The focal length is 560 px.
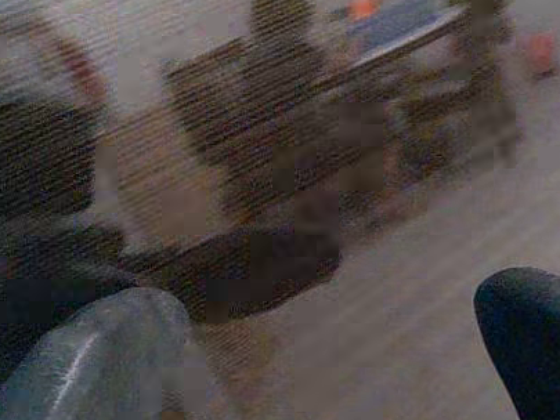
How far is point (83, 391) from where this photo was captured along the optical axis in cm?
6.5

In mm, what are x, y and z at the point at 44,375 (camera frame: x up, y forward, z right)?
(-19, 65, -27)

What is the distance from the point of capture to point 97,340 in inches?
2.87

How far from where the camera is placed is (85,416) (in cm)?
6.3

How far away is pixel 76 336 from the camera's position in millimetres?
72

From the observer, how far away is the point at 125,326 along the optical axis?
8.1 cm

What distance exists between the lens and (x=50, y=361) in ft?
0.219

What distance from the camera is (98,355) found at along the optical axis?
2.80 inches

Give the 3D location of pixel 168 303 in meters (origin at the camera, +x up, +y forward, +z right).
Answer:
(-0.017, 0.101, -0.020)

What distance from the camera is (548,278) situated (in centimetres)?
8.7

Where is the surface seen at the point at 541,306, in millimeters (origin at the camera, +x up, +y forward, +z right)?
(-14, 81, 39)

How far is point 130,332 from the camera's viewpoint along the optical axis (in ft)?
0.268
